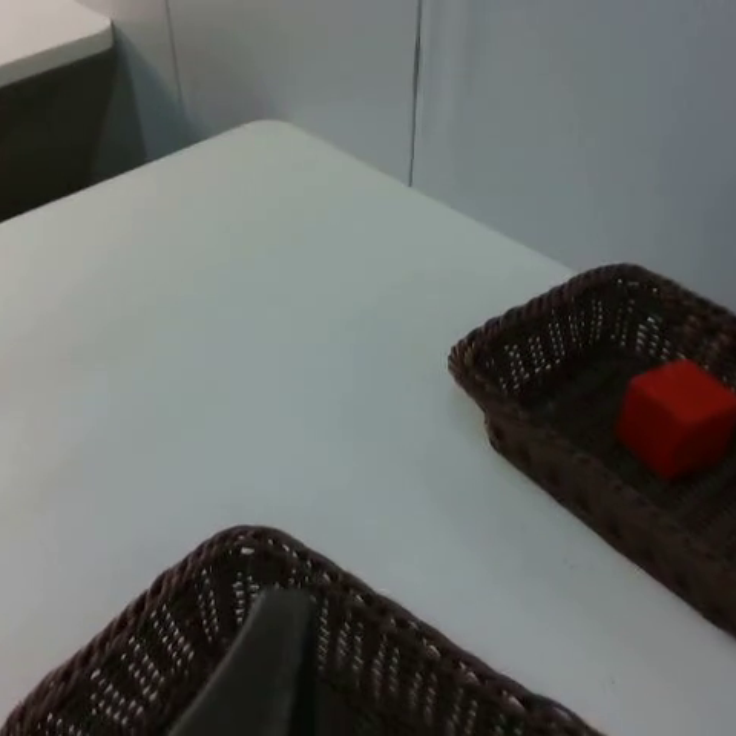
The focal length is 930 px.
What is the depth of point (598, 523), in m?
0.576
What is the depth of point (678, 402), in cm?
57.9
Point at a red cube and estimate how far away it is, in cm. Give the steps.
Position in the image: (681, 414)
Endpoints: (629, 383), (725, 455)
Apparent span = √((725 − 629)² + (455 − 383)²) = 120 px
True span ≈ 7.9 cm
Depth = focal length × true span / apparent span = 930 × 7.9 / 120 = 61.2 cm
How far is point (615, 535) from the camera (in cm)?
56.8
